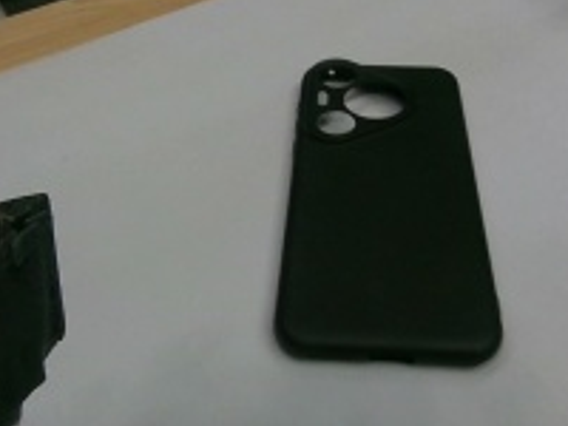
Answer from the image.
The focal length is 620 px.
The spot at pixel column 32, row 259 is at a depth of 0.081 m.
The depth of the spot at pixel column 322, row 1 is 0.373 m.
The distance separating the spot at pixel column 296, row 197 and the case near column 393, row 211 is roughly 0.039 m.
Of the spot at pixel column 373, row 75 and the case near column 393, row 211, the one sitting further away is the spot at pixel column 373, row 75.
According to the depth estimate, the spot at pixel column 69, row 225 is 0.257 m from the camera.
